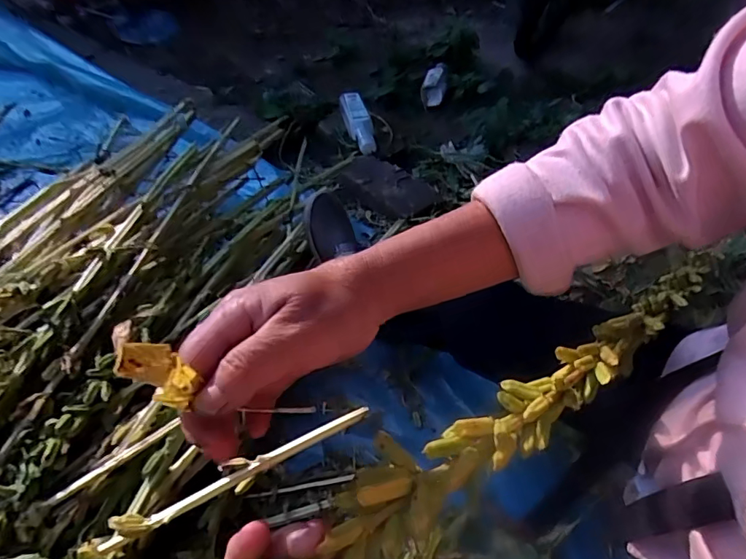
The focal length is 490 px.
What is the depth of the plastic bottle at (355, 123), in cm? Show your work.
Edge pixels: (350, 92), (367, 155)
True span ~ 16.2 cm
Span in pixels = sqrt((367 - 350)**2 + (155 - 92)**2) = 65 px
Depth = focal length * true span / span in pixels = 490 * 16.2 / 65 = 122.1 cm
